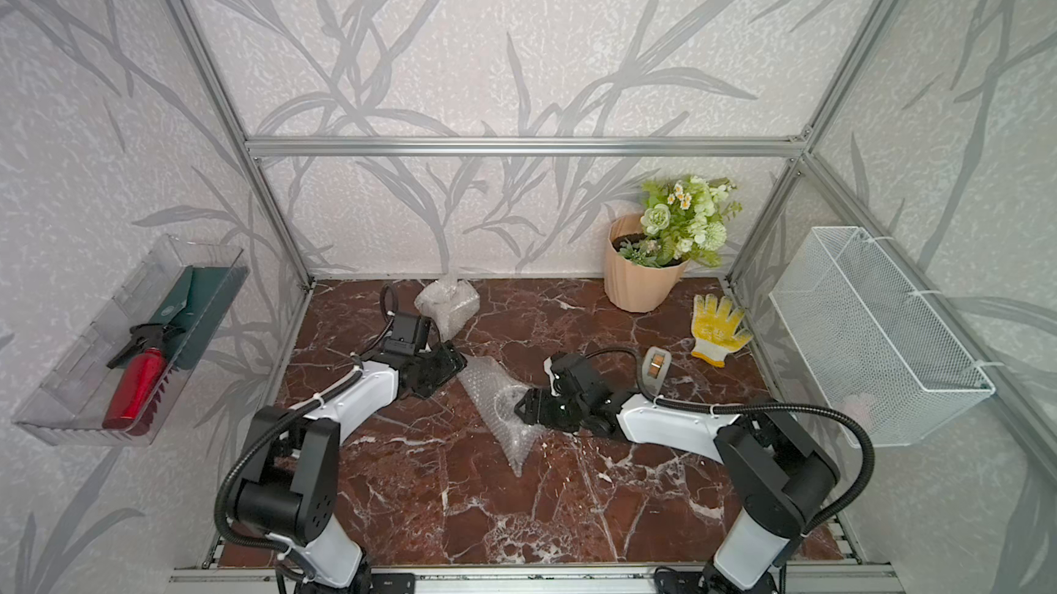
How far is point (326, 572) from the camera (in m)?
0.586
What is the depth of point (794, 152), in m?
0.959
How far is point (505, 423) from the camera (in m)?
0.865
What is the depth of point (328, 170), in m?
1.018
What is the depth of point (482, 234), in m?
1.168
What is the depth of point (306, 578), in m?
0.578
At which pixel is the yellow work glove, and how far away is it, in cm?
(714, 329), 111.0 cm
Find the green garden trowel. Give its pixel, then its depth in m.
(199, 299), 0.761 m
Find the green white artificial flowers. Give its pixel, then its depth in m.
(683, 219), 0.967 m
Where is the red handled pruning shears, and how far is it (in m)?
(140, 362), 0.626 m
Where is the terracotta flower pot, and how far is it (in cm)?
(624, 277), 105.2 cm
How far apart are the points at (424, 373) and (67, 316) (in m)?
0.490
